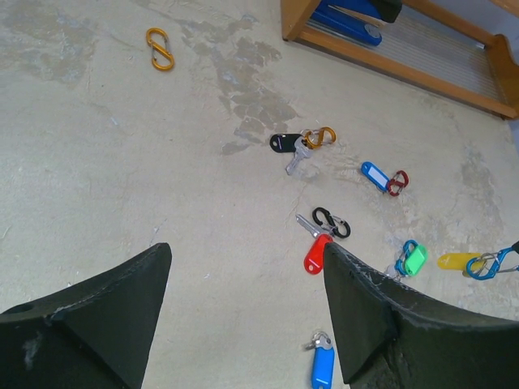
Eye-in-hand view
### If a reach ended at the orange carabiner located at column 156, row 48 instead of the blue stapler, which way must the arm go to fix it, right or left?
right

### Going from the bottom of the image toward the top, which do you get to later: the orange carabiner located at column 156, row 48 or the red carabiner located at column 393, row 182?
the orange carabiner

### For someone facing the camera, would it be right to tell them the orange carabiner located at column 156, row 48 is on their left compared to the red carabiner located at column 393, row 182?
no

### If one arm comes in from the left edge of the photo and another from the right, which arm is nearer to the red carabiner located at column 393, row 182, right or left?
right

